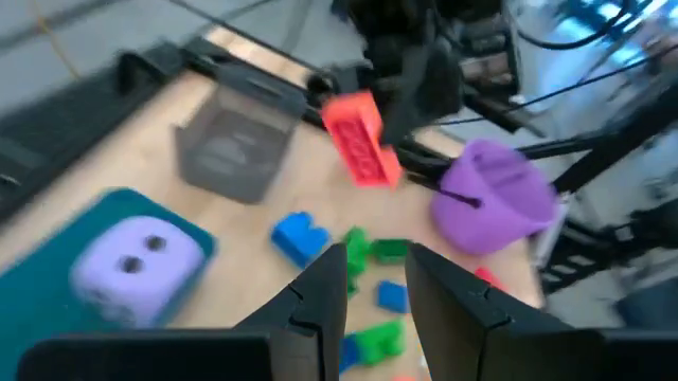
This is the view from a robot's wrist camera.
- Suppose the gripper extends 0.2 m forward. Do the fingertips end up short of the point level with the blue brick near 392,292?
= Yes
- Answer left or right: which side of the hand is the blue brick near 392,292 on in the photo?
= right
- Which horizontal direction in the frame should the gripper slide to get away from the green brick near 389,250?
= left
